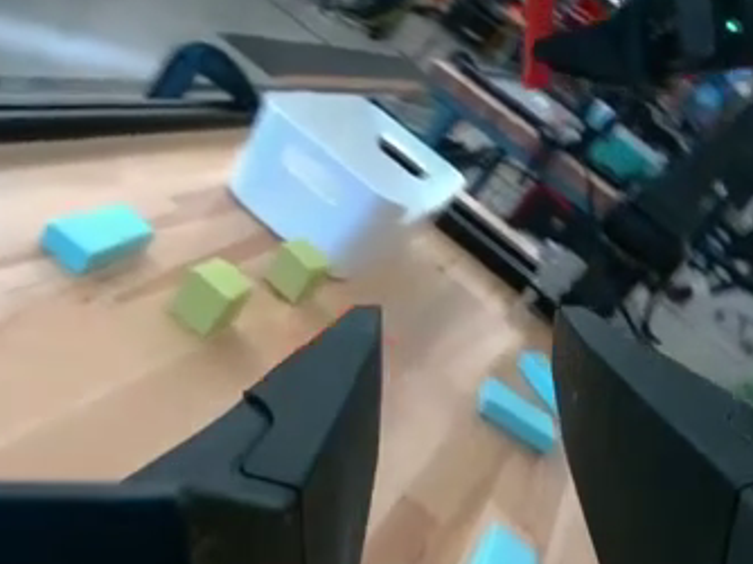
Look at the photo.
To slide the yellow-green cube at column 210, row 301 until it touches the small teal block at column 89, row 240, which way, right or left, must the yellow-green cube at column 210, row 301 be pushed as seen in the image?
(A) right (B) left
Answer: B
If this photo were mirrored left to right, would the small teal block at column 89, row 240 end up on the right half?
(A) yes (B) no
Answer: A
